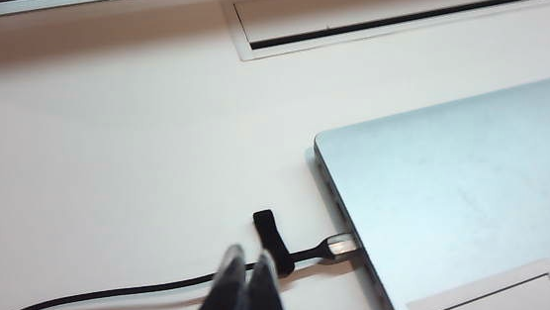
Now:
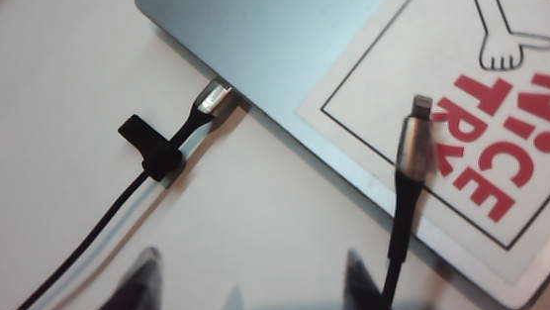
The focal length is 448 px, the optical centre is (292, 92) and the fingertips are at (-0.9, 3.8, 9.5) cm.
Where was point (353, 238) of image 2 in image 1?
out of view
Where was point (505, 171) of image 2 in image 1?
out of view
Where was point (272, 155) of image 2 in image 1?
out of view
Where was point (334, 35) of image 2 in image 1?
[454, 271]
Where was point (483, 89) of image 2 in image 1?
out of view
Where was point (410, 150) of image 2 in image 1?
out of view
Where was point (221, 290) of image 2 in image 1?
out of view
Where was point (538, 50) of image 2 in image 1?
out of view
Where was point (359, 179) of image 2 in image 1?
out of view
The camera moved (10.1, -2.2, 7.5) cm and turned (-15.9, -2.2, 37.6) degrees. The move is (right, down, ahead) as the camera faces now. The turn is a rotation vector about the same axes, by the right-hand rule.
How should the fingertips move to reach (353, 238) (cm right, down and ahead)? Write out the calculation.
Match in image 1: out of view, so can't triangulate
Depth ≈ 16.4 cm
Right of the camera = (x - centre x) × depth / focal length = (353 - 292) × 16.4 / 448 = 2.2 cm
Down from the camera = (y - centre y) × depth / focal length = (238 - 92) × 16.4 / 448 = 5.3 cm
From the fingertips = (right, down, depth) - fingertips = (2.2, 5.3, 16.4) - (-0.9, 3.8, 9.5) = (3.1, 1.5, 6.9) cm
Would closing now pinch that exact spot? no
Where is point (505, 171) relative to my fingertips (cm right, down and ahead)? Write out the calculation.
Match in image 1: out of view, so can't triangulate
Depth ≈ 13.1 cm
Right of the camera = (x - centre x) × depth / focal length = (505 - 292) × 13.1 / 448 = 6.2 cm
Down from the camera = (y - centre y) × depth / focal length = (171 - 92) × 13.1 / 448 = 2.3 cm
From the fingertips = (right, down, depth) - fingertips = (6.2, 2.3, 13.1) - (-0.9, 3.8, 9.5) = (7.1, -1.5, 3.6) cm
Would closing now pinch that exact spot? no
